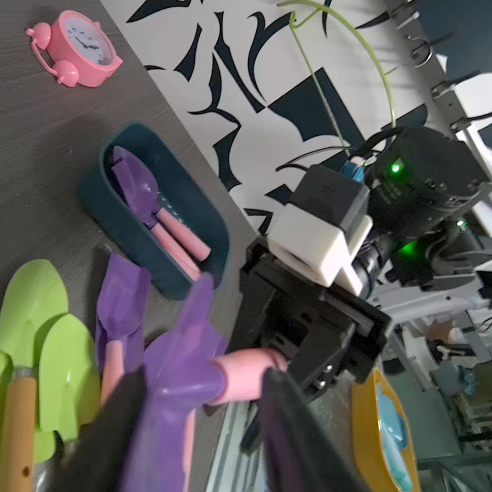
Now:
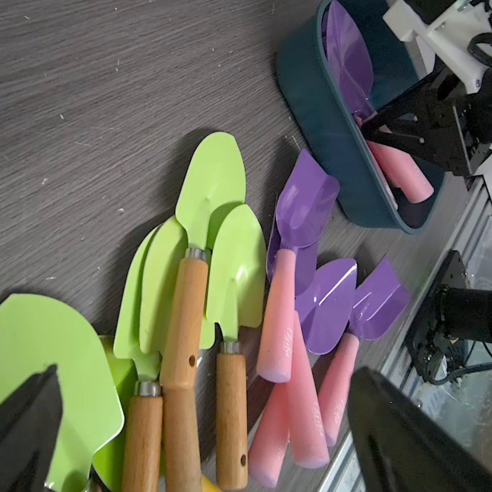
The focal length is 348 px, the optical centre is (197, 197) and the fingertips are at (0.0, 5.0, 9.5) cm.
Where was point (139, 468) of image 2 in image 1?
out of view
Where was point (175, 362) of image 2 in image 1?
[9, 480]
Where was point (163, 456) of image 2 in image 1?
out of view
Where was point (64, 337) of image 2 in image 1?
out of view
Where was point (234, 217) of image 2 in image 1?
[58, 328]
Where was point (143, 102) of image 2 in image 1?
out of view
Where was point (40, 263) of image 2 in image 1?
out of view
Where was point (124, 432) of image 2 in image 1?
out of view
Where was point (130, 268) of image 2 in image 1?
out of view
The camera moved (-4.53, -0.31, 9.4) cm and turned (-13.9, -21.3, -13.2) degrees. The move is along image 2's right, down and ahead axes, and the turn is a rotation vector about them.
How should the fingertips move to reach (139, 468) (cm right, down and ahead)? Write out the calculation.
Same point in image 1: out of view, so can't triangulate
Depth by eye ≈ 19.8 cm
Right of the camera ≈ -3.3 cm
Down from the camera ≈ 14.5 cm
From the fingertips = (right, down, depth) − fingertips = (-3.3, 14.5, 19.8) − (0.0, 5.0, 9.5) = (-3.3, 9.5, 10.3) cm
Would the fingertips close on that exact spot? no
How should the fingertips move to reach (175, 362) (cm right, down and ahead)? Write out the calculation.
Same point in image 1: (9, 480)
Lens distortion: small, but non-square pixels can throw off triangulation
Depth by eye ≈ 21.1 cm
Right of the camera ≈ -1.3 cm
Down from the camera ≈ 9.4 cm
From the fingertips = (right, down, depth) − fingertips = (-1.3, 9.4, 21.1) − (0.0, 5.0, 9.5) = (-1.3, 4.4, 11.6) cm
Would the fingertips close on that exact spot? no
